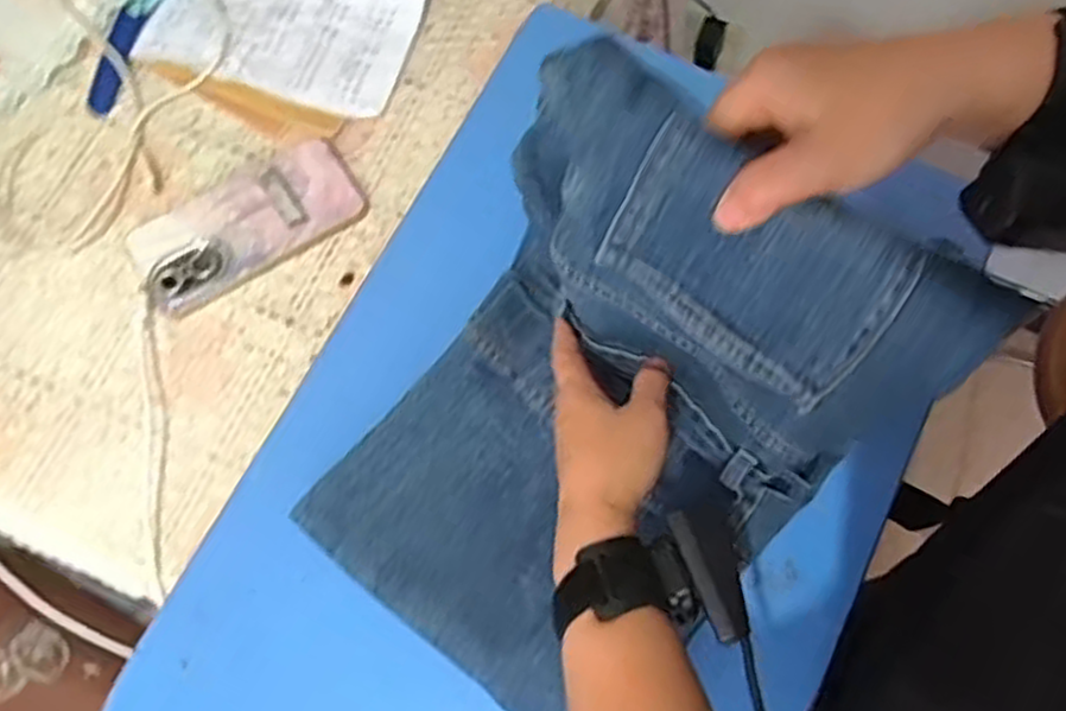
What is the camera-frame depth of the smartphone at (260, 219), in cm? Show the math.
Edges: (142, 284), (350, 169)
True size parallel to the image plane ≈ 17.3 cm
Size in the image = sqrt((350 - 142)^2 + (284 - 169)^2) = 238 px
Focal length ≈ 870 px
Distance = focal length * true size / size in the image = 870 * 17.3 / 238 = 63.2 cm
